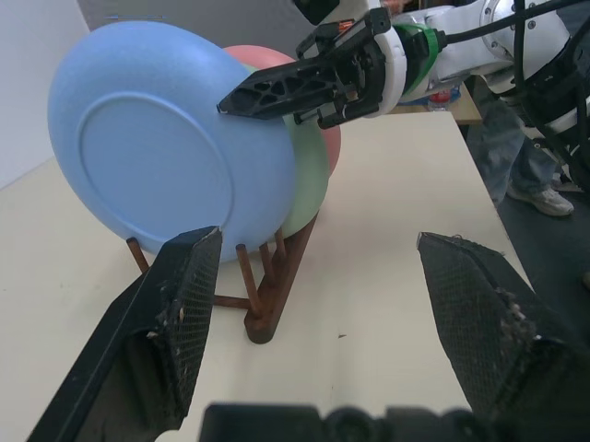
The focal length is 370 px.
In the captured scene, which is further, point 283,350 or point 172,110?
point 283,350

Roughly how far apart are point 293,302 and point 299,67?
201 mm

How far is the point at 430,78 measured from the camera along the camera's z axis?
0.251 metres

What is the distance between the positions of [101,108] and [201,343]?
18.2 centimetres

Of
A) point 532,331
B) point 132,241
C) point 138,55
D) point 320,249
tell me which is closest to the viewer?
point 532,331

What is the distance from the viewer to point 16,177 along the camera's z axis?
1.978 ft

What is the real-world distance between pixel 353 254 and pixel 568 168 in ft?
0.656

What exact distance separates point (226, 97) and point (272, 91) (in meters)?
0.026

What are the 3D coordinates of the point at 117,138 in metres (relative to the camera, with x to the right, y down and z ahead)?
(-0.108, -0.051, 0.220)

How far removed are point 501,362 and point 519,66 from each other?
265mm

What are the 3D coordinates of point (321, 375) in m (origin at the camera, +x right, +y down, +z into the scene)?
(0.019, 0.112, 0.265)

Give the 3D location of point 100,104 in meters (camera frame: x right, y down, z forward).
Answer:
(-0.111, -0.068, 0.206)

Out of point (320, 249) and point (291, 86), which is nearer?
point (291, 86)

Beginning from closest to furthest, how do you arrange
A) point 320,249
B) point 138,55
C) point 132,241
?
point 138,55
point 132,241
point 320,249

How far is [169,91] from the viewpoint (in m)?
0.198

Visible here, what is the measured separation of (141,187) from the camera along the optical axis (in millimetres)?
239

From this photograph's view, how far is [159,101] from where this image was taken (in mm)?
200

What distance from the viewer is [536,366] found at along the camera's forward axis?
0.198ft

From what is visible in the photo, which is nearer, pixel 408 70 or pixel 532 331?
pixel 532 331

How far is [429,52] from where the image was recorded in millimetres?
220

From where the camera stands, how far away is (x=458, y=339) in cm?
8.1

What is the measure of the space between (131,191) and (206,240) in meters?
0.181

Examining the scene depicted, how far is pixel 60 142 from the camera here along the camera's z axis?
0.748ft
